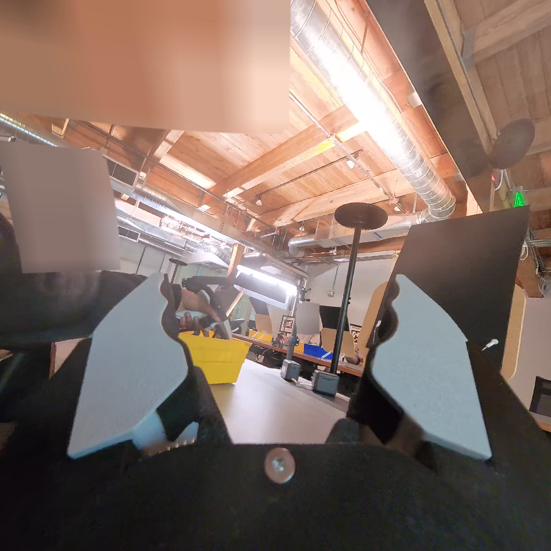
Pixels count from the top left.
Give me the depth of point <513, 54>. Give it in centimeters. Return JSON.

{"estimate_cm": 216.3}

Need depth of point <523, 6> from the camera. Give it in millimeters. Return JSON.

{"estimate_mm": 1819}

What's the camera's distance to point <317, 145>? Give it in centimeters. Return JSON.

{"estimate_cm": 313.0}

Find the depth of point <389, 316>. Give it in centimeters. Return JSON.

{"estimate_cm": 9.4}

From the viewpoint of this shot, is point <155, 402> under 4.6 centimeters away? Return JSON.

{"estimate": false}

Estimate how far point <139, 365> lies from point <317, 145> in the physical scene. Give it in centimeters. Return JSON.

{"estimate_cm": 345.8}

